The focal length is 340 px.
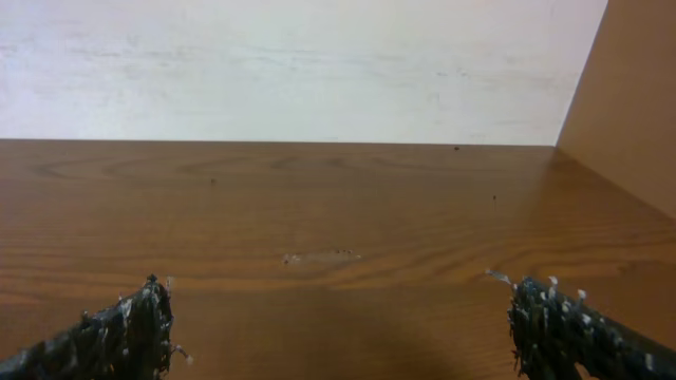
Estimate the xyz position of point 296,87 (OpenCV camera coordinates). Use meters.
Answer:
(-0.064, -0.167, 0.564)

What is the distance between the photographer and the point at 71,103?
1.751 feet

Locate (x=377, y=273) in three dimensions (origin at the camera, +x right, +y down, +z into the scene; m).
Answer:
(0.043, 0.086, 0.347)

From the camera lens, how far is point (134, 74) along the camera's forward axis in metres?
0.523

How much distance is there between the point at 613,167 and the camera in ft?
1.865

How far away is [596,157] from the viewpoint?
1.956ft

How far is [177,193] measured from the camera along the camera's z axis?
44.6cm

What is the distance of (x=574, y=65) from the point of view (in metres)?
0.603

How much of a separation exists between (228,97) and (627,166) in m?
0.655

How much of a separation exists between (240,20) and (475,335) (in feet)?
1.656

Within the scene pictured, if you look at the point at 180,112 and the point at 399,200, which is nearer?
the point at 399,200

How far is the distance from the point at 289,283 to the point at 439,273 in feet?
0.503

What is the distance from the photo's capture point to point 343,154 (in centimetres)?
58.4

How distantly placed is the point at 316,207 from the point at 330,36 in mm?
277

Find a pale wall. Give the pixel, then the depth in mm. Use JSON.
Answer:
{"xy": [296, 63], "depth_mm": 545}

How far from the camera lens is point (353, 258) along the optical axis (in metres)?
0.364

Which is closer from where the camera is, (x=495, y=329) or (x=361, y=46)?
(x=495, y=329)

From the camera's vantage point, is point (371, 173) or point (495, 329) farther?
point (371, 173)
